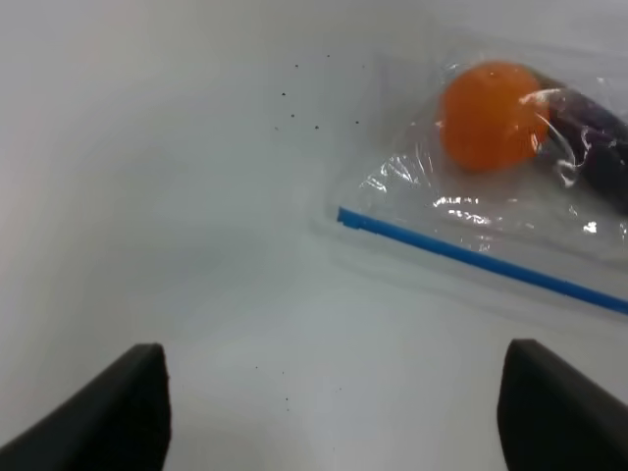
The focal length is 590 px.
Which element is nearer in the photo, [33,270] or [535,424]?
[535,424]

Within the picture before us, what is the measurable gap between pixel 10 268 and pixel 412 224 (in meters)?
0.27

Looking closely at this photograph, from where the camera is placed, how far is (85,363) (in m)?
0.36

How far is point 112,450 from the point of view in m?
0.10

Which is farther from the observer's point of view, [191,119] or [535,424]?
[191,119]

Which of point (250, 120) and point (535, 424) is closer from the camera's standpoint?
point (535, 424)

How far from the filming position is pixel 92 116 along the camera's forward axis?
45.6 cm

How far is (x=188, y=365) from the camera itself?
355 millimetres

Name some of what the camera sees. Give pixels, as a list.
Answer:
- orange (490,113)

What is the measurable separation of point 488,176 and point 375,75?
0.397 ft

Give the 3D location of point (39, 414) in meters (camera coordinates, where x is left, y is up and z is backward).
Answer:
(0.158, -0.099, -0.340)

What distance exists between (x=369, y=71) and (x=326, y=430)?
0.896ft

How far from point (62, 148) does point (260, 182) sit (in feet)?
0.49

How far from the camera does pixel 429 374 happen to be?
13.74 inches

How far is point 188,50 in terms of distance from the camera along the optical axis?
18.75 inches

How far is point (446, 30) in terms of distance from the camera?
1.520ft

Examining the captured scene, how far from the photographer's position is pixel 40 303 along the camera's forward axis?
38.0cm

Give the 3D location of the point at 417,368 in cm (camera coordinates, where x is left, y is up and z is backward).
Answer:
(-5.8, -7.6, -35.1)
